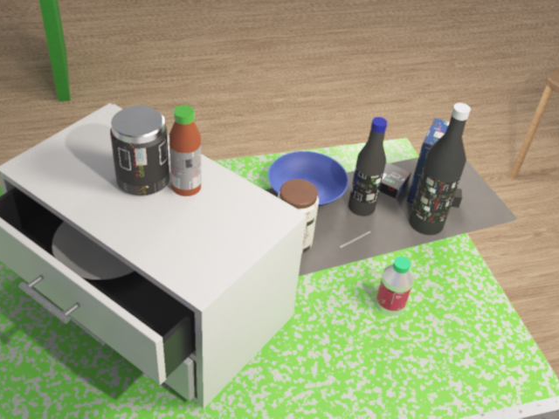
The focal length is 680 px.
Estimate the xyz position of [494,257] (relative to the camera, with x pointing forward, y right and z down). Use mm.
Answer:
(2362, 751, 169)

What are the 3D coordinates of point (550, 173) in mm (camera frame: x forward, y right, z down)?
(2719, 1089, -146)

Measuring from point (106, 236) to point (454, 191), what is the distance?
2.310ft

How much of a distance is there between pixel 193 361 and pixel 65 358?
256 mm

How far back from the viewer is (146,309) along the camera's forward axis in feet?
3.516

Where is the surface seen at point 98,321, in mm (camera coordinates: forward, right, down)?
(995, -266, 165)

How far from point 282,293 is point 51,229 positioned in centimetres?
41.7

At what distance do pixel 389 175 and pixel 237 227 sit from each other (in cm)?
57.6

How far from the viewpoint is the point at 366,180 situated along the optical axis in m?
1.387

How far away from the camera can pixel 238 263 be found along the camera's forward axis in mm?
995

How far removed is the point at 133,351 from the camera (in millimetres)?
972

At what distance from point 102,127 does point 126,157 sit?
206 millimetres

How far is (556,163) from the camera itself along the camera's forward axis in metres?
2.767

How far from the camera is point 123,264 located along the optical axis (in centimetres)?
112.6

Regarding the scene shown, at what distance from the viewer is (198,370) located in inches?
40.93

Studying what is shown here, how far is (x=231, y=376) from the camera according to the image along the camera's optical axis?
1.145m

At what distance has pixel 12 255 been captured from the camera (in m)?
1.071
